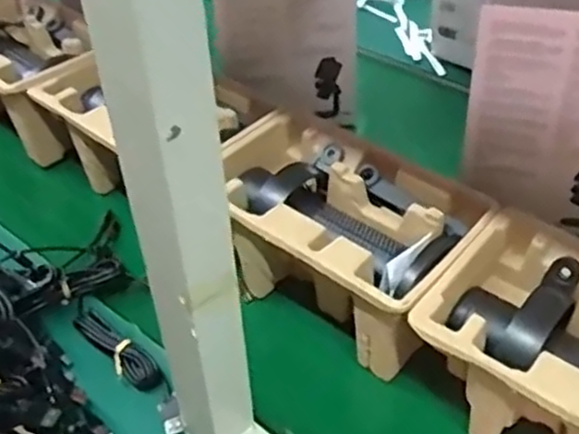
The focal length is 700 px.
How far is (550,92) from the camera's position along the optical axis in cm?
57.7

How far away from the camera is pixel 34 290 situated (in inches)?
23.34

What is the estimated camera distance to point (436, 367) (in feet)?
1.839

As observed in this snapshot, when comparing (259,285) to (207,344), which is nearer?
(207,344)

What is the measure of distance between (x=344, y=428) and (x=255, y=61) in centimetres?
39.3

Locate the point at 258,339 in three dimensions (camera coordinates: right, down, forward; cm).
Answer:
(-2.7, 10.8, 62.9)

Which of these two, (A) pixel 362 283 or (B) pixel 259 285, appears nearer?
(A) pixel 362 283

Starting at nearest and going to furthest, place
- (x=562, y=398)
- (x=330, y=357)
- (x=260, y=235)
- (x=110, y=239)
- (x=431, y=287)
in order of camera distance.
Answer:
(x=562, y=398), (x=431, y=287), (x=260, y=235), (x=330, y=357), (x=110, y=239)

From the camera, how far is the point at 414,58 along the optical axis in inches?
36.14

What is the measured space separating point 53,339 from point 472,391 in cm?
33.0

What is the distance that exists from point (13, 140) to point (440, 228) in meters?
0.559

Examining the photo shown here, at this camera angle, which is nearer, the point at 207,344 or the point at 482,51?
the point at 207,344

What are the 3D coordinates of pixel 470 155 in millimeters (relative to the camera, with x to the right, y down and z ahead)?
(166, -56, 637)

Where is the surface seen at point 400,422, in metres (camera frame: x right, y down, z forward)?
(0.088, 0.163, 0.558)

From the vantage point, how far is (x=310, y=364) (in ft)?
1.983

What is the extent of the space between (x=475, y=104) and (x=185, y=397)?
34.0 cm

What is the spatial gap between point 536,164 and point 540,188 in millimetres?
27

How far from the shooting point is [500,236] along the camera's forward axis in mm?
532

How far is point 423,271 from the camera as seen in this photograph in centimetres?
50.8

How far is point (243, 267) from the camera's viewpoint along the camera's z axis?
601mm

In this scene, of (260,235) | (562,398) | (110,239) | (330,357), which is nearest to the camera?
(562,398)

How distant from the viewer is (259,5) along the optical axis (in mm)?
703

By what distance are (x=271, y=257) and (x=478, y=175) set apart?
0.706 ft
